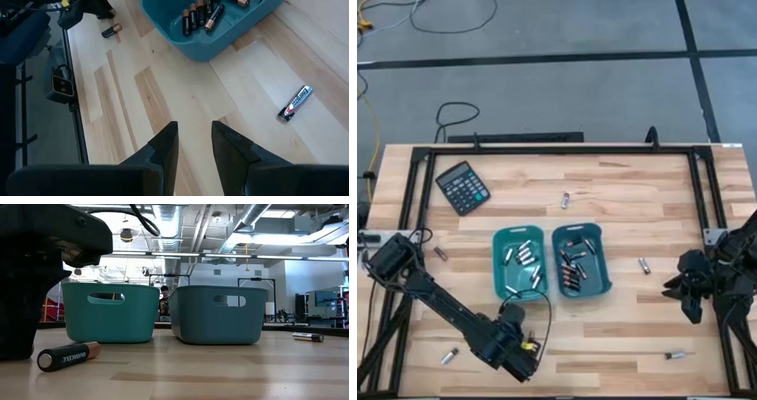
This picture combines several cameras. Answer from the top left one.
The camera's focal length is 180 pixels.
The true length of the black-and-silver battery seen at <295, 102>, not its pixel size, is 2in.
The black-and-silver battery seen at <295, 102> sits 8in from the camera.
